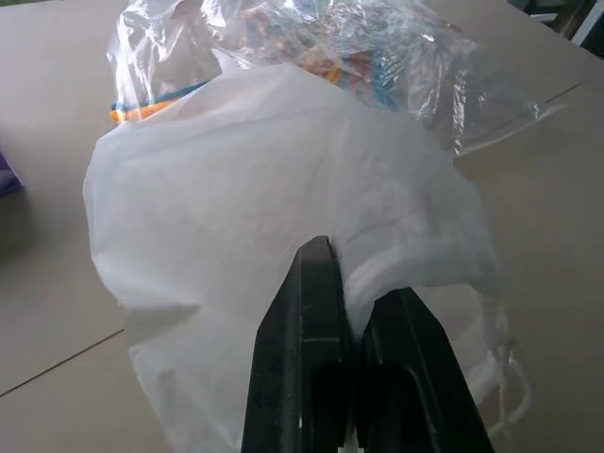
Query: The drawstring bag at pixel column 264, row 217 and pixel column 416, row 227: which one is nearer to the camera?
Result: pixel column 416, row 227
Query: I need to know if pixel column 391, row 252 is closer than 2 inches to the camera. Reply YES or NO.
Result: NO
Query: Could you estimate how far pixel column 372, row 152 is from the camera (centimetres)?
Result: approximately 9.6 centimetres
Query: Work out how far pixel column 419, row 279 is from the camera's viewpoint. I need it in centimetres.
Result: approximately 6.6 centimetres
